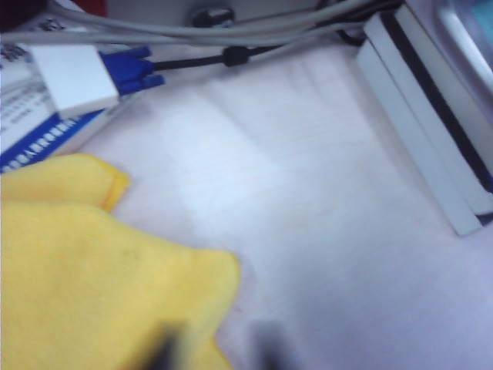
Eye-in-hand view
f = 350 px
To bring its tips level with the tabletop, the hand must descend 15.5 cm.
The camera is 25.5 cm above the tabletop.
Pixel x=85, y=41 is 3.8 cm above the tabletop.
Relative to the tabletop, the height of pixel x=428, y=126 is 3.5 cm.
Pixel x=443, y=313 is 0.0 cm above the tabletop.
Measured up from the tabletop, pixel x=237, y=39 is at 2.8 cm.
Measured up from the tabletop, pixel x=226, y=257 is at 1.5 cm.
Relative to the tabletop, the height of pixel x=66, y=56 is 3.8 cm.
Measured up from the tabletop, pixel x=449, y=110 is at 5.4 cm.
